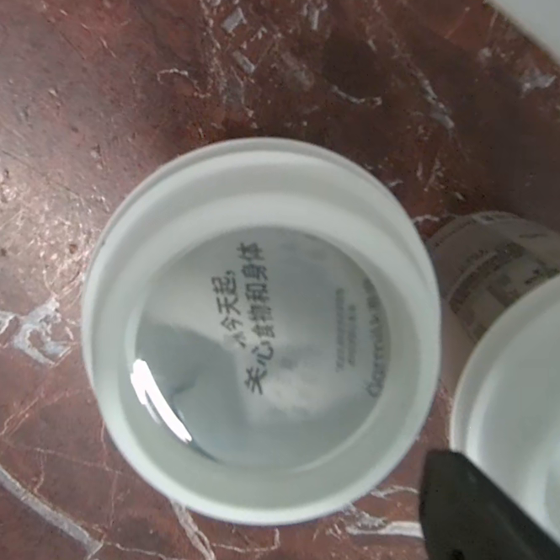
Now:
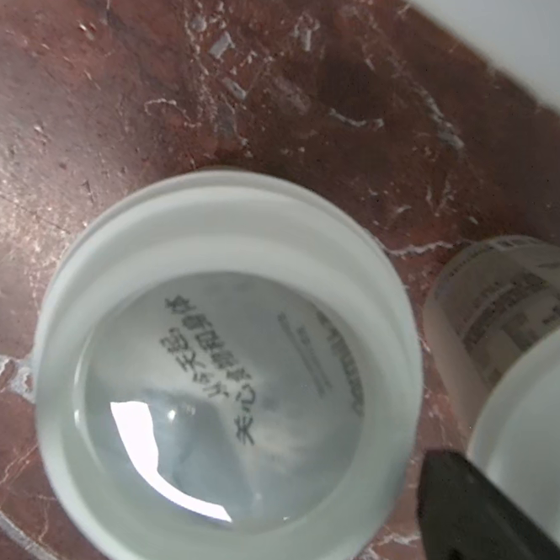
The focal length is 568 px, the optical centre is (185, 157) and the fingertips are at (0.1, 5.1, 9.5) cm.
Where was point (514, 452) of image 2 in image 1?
[495, 398]
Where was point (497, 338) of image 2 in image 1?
[481, 298]
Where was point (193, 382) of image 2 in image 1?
[218, 320]
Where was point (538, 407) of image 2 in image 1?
[518, 356]
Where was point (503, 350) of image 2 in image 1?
[487, 308]
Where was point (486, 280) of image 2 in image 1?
[470, 249]
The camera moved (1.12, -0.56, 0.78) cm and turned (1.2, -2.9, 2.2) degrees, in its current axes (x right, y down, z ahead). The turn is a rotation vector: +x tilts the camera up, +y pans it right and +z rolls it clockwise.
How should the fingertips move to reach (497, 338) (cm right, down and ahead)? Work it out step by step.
Same point in image 1: (481, 298)
Lens distortion: small
Without the rotation = (481, 298) rotated by (-1.2, 2.9, -2.2) degrees = (526, 303)
Disparity in y = 303 - 338 = -35 px
Pixels from centre = 303 - 157 = 146 px
Depth = (focal length * move down - pixels from centre * move ahead) / disparity = (568 * (-0.56) - 146 * 0.78) / (-35) = (-318.08 - 113.88) / (-35) = -431.96 / (-35) = 12.3 cm
Right of the camera ~ 6.8 cm
Down from the camera ~ 3.7 cm
From the fingertips = (right, down, depth) - fingertips = (6.8, 3.7, 12.3) - (0.1, 5.1, 9.5) = (6.7, -1.4, 2.8) cm
Between the fingers? no
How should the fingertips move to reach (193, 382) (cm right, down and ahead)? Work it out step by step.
Same point in image 1: (218, 320)
Lens distortion: small
Without the rotation = (218, 320) rotated by (-1.2, 2.9, -2.2) degrees = (254, 332)
Disparity in x = 254 - 193 = 61 px
Pixels from centre = 254 - 185 = 69 px
Depth = (focal length * move right - pixels from centre * move ahead) / disparity = (568 * 1.12 - 69 * 0.78) / 61 = (636.16 - 53.82) / 61 = 582.34 / 61 = 9.5 cm
Right of the camera ~ 0.1 cm
Down from the camera ~ 3.5 cm
From the fingertips = (right, down, depth) - fingertips = (0.1, 3.5, 9.5) - (0.1, 5.1, 9.5) = (0.0, -1.6, 0.0) cm
Between the fingers? maybe
